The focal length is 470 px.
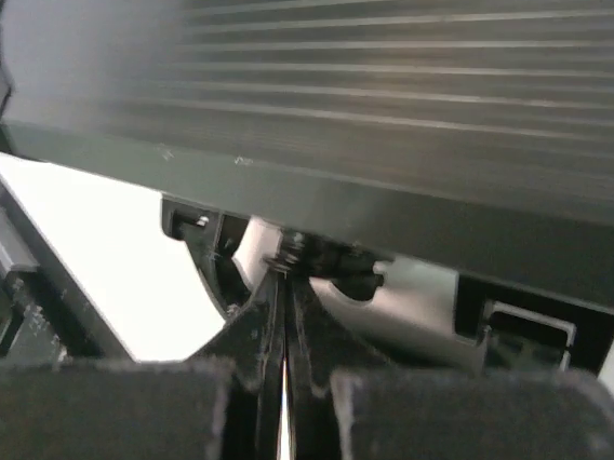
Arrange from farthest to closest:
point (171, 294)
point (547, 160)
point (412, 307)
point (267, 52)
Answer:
point (171, 294) > point (412, 307) > point (267, 52) > point (547, 160)

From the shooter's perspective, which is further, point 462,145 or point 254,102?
point 254,102

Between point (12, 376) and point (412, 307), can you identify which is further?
point (412, 307)

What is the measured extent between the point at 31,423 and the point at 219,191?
0.087 meters

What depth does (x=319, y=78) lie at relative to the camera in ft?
0.322

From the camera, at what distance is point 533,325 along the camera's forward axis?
0.386 feet

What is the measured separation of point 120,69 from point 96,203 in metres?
0.180

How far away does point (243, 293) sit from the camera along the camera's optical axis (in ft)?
0.646

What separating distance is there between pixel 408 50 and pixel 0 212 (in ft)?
1.340

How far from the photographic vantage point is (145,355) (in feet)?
0.828

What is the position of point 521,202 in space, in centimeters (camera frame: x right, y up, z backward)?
(3.6, 0.5, -7.8)

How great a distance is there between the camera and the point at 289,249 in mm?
134

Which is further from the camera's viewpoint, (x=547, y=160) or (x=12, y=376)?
(x=547, y=160)

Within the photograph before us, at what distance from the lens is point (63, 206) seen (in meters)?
0.310

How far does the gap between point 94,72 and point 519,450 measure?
148 mm

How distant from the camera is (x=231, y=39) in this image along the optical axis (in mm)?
111

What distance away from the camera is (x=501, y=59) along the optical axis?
82 millimetres

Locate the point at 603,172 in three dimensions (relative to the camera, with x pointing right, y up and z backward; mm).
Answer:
(46, 9, -74)

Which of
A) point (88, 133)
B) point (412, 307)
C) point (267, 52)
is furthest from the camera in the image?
point (412, 307)

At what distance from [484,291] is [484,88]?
0.058m

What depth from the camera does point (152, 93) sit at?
0.407 feet

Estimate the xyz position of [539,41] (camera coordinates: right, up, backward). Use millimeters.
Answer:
(40, 32, -79)

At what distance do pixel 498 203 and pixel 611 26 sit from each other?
0.108 ft
